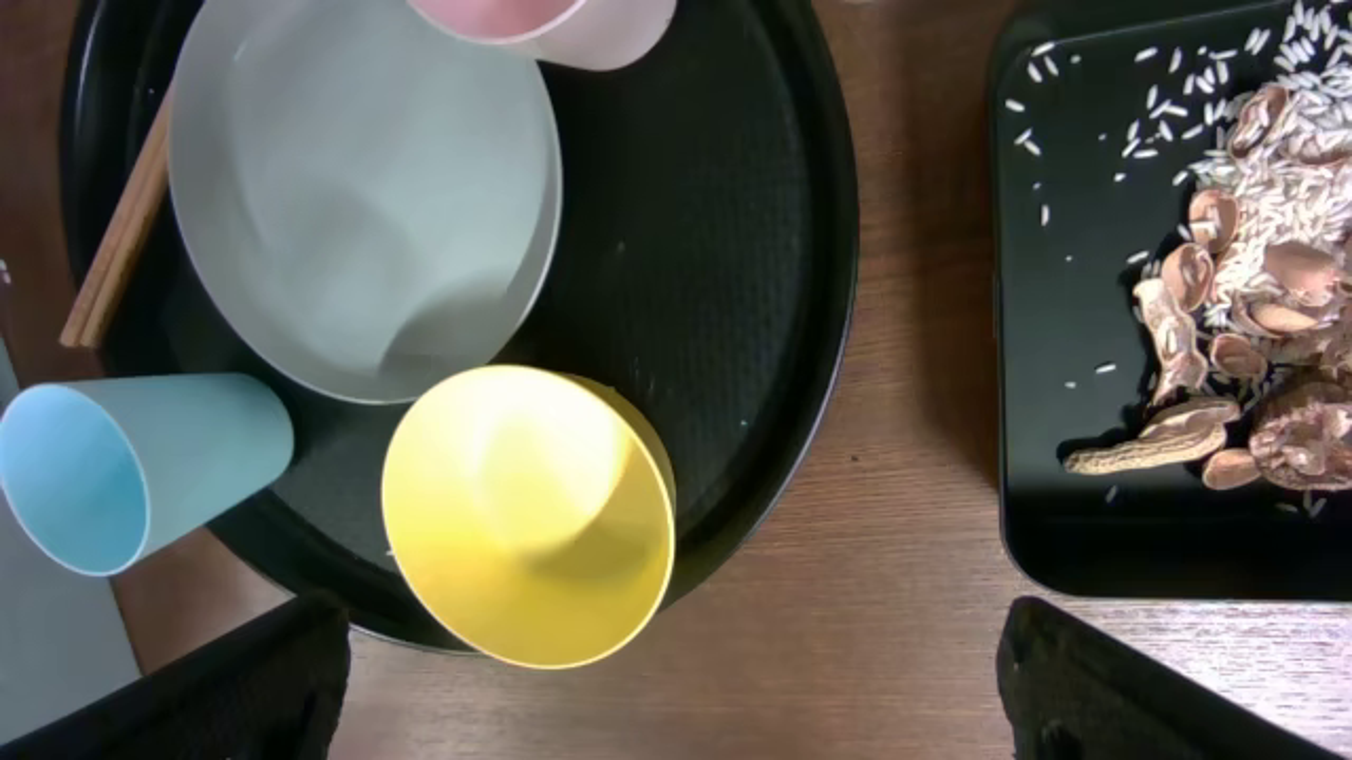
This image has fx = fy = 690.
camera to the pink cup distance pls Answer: 205 mm or so.
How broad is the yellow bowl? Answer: I'd estimate 115 mm.
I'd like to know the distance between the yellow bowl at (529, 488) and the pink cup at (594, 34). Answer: About 184 mm.
